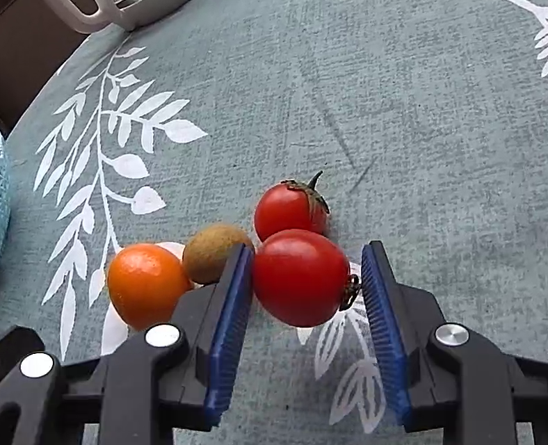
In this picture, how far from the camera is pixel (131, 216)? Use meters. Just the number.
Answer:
0.238
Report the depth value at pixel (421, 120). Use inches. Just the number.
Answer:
6.8
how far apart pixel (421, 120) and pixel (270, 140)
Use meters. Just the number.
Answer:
0.077
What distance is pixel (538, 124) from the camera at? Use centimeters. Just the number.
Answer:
14.1
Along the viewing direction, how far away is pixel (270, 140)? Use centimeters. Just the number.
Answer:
21.4
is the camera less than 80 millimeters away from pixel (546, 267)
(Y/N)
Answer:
N
